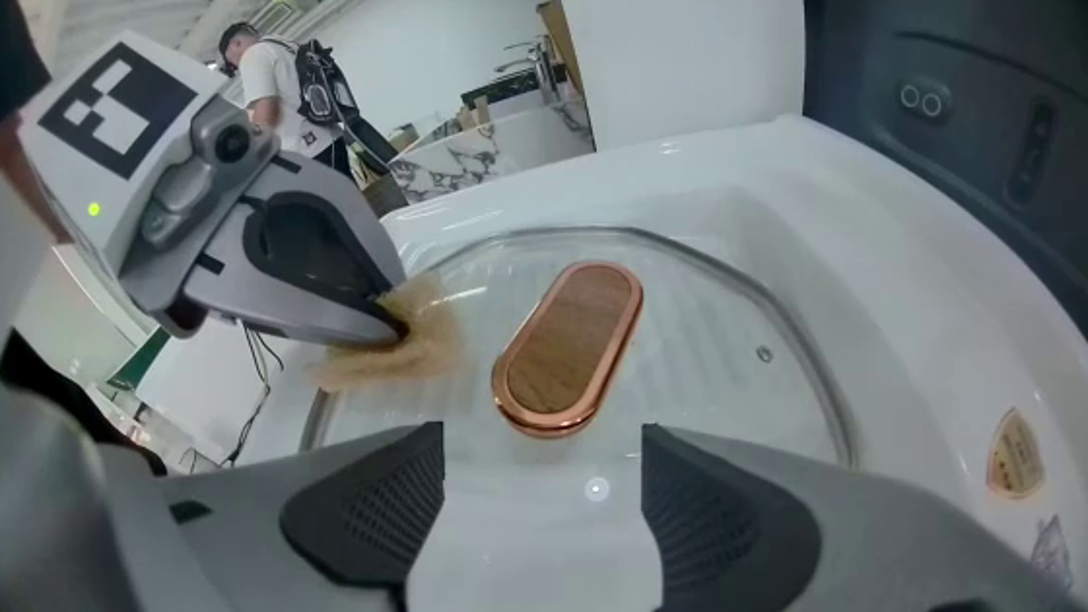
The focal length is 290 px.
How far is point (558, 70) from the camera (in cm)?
114.2
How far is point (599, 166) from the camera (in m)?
0.266
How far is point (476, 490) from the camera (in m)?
0.141
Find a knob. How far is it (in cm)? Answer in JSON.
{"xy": [570, 346], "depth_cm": 9.6}
